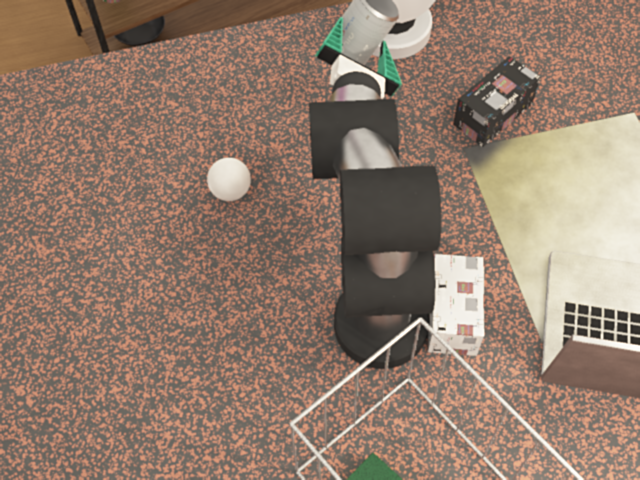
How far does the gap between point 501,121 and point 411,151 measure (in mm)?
155

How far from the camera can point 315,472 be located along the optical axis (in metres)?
1.196

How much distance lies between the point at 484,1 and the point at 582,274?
1.937 ft

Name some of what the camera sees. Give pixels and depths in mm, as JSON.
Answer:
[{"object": "can", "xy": [366, 27], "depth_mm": 1356}, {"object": "ball", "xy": [228, 179], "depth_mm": 1366}]

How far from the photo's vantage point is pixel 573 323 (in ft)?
4.222

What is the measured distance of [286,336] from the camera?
1.298m

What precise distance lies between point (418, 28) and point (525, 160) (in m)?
0.312

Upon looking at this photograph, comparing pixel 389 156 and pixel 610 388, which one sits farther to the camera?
pixel 610 388

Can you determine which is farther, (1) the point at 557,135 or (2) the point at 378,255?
(1) the point at 557,135

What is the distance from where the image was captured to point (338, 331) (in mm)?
1265

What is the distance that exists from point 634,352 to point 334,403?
41.4 centimetres

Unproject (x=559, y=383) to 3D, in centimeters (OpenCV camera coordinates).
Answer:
(34.0, 20.4, 124.8)

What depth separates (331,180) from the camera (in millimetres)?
1438

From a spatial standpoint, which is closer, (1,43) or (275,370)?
(275,370)

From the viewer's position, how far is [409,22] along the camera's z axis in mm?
1540

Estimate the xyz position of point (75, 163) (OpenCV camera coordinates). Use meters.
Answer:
(-0.406, -0.127, 1.461)

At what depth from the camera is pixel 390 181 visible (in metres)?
1.050

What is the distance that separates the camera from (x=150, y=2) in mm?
2158
